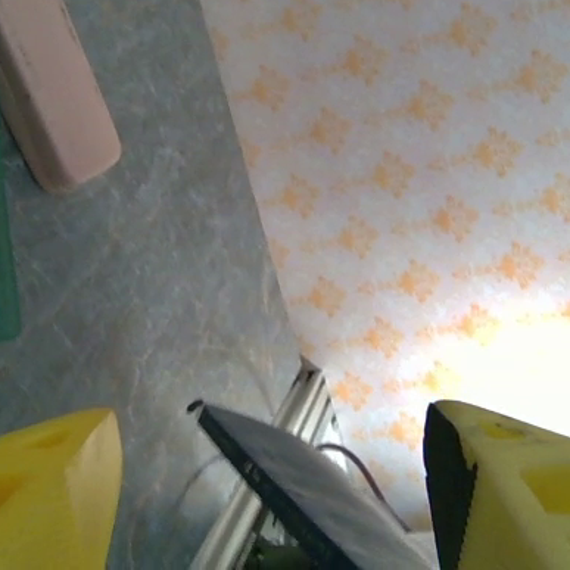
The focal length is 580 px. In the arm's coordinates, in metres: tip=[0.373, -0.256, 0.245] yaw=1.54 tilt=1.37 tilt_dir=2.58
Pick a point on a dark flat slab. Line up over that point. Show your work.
Dark flat slab: pixel (308, 489)
Going straight down, the gripper lands: left of the picture
Offset right in the picture ≈ 0.133 m
Offset up in the picture ≈ 0.008 m
Picture right, in the arm's axes = (cos(yaw), sin(yaw)) = (cos(1.54), sin(1.54)) = (0.031, 1.000)
Picture up, in the arm's axes = (-sin(yaw), cos(yaw)) = (-1.000, 0.031)
Move = offset right × picture right + offset up × picture up = 0.133 × (0.031, 1.000) + 0.008 × (-1.000, 0.031) = (-0.004, 0.133) m
Target = tip + move = (0.373, -0.256) + (-0.004, 0.133) = (0.369, -0.123) m
Length of the move = √((-0.004)² + 0.133²) = 0.133 m
Lined up before moving (within 0.02 m)? 0.133 ≥ 0.02, so no
